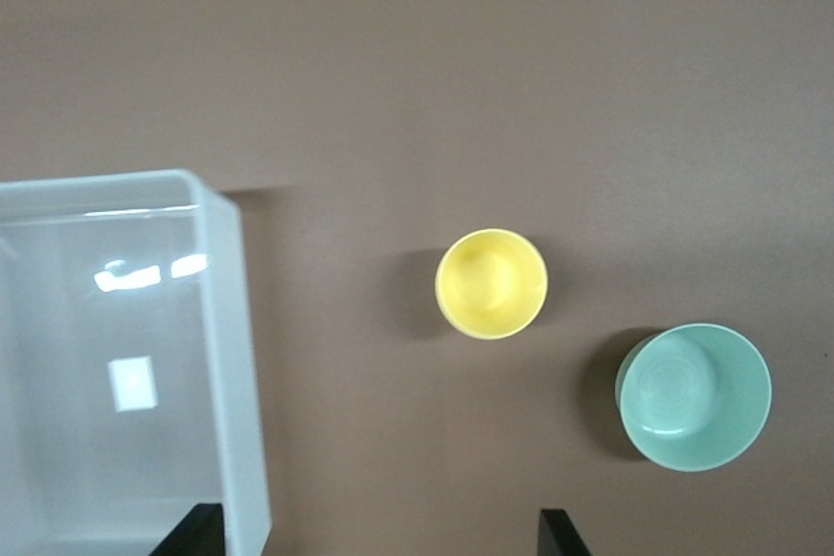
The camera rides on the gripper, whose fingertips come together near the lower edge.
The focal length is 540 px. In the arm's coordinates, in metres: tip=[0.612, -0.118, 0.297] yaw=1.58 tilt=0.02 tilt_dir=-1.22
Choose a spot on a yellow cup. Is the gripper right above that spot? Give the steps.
Yellow cup: pixel (492, 278)
Where the gripper would land: (410, 375)
Gap right in the picture ~ 0.071 m
Gap up in the picture ~ 0.081 m
Picture right, in the arm's axes = (cos(yaw), sin(yaw)) = (cos(1.58), sin(1.58)) = (-0.009, 1.000)
Picture up, in the arm's axes = (-sin(yaw), cos(yaw)) = (-1.000, -0.009)
Move = gap right * picture right + gap up * picture up = 0.071 * (-0.009, 1.000) + 0.081 * (-1.000, -0.009) = (-0.082, 0.070) m
New position = tip + move = (0.612, -0.118) + (-0.082, 0.070) = (0.530, -0.048) m
Length of the move = sqrt((-0.082)**2 + 0.070**2) = 0.108 m
Lined up (within 0.02 m)? 0.108 >= 0.02, so no
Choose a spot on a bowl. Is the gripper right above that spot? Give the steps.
Bowl: pixel (694, 386)
Where the gripper would land: (410, 375)
Gap right in the picture ~ 0.247 m
Gap up in the picture ~ -0.014 m
Picture right, in the arm's axes = (cos(yaw), sin(yaw)) = (cos(1.58), sin(1.58)) = (-0.009, 1.000)
Picture up, in the arm's axes = (-sin(yaw), cos(yaw)) = (-1.000, -0.009)
Move = gap right * picture right + gap up * picture up = 0.247 * (-0.009, 1.000) + (-0.014) * (-1.000, -0.009) = (0.012, 0.247) m
New position = tip + move = (0.612, -0.118) + (0.012, 0.247) = (0.624, 0.129) m
Length of the move = sqrt(0.012**2 + 0.247**2) = 0.247 m
Lined up (within 0.02 m)? 0.247 >= 0.02, so no
